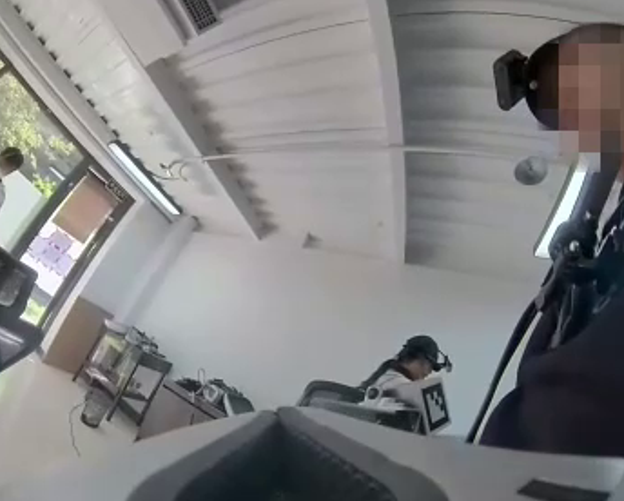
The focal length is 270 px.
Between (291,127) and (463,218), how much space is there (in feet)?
8.609

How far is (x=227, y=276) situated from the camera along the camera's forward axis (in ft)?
17.682

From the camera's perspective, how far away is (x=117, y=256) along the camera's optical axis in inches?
204.71

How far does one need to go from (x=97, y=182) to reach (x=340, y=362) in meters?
6.265

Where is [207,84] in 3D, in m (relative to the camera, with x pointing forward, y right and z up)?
(3.133, -1.325, 2.205)

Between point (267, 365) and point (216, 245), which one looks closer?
point (267, 365)

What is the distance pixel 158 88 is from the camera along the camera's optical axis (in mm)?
3052

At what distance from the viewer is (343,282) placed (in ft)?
15.577

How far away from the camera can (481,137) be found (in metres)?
2.563

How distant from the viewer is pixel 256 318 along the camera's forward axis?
15.508ft

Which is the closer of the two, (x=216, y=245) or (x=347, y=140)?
(x=347, y=140)

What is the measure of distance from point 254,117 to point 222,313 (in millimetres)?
3507

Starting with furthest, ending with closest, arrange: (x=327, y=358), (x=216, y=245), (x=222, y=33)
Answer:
1. (x=216, y=245)
2. (x=327, y=358)
3. (x=222, y=33)

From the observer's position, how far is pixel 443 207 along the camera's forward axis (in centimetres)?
357.8

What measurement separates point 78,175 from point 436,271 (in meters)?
7.374

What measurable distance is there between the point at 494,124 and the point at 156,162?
5673 millimetres

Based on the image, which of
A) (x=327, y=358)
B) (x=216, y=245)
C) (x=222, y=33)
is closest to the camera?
(x=222, y=33)

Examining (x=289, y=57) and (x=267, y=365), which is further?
(x=267, y=365)

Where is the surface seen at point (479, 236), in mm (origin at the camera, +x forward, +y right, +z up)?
(3697, 2453, 219)

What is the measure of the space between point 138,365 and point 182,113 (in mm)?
4162

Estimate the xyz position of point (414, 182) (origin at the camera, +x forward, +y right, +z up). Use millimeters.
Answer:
(3437, 1337, 891)

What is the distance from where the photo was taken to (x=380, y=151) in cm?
308.3

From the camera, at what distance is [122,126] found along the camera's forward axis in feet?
14.210
